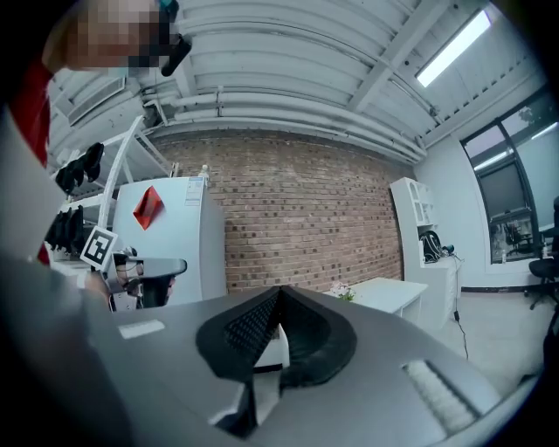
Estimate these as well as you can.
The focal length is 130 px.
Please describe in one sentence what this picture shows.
The picture shows a wide-angle view from a gripper-mounted camera of a room with a brick wall, white furniture, a white ceiling with exposed beams and pipes, and a large window on the right.
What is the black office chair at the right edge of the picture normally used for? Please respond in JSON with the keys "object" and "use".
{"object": "office chair", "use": "sitting, typically while working at a desk"}
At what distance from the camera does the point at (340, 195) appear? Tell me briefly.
Around 135 cm.
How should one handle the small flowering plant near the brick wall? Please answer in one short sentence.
Hold it gently from its base and avoid pressing on the flowers or leaves.
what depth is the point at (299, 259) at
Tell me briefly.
The depth is 113 cm.
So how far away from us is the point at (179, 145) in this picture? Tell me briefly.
The depth is 113 cm.
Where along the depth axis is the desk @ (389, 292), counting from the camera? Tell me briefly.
Its depth is about 79 cm.
